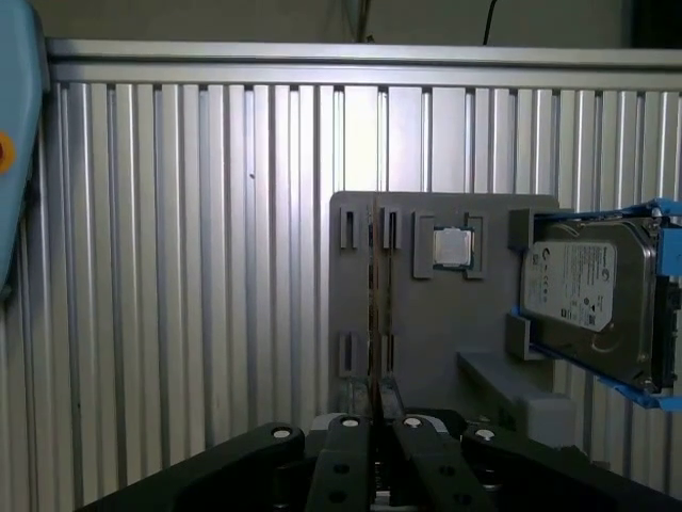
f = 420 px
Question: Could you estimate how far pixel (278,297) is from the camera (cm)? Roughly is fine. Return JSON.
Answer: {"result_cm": 38}

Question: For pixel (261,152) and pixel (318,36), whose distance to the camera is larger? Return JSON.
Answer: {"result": "pixel (318,36)"}

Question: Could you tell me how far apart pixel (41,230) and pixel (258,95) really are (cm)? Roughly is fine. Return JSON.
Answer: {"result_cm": 23}

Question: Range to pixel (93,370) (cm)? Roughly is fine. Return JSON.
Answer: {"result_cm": 38}

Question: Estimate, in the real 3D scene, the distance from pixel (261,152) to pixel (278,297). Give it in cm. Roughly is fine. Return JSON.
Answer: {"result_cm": 13}

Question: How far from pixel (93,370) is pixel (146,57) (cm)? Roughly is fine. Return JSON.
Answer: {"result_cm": 28}

